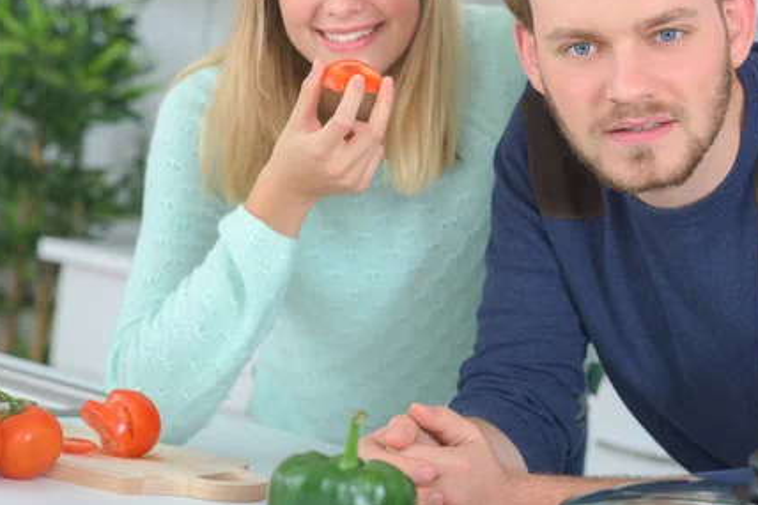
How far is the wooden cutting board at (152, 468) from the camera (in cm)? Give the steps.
Edge pixels: (61, 453), (264, 500)
Real size ~ 20.0 cm
Apparent size = sqrt((264 - 61)**2 + (500 - 453)**2) = 208 px
Focal length ~ 1510 px
Depth = focal length * real size / apparent size = 1510 * 20.0 / 208 = 145.2 cm
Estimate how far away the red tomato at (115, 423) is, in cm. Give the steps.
Edge pixels: (81, 418), (160, 418)
Real size ~ 8.0 cm
Apparent size = 160 - 81 = 79 px
Depth = focal length * real size / apparent size = 1510 * 8.0 / 79 = 152.9 cm
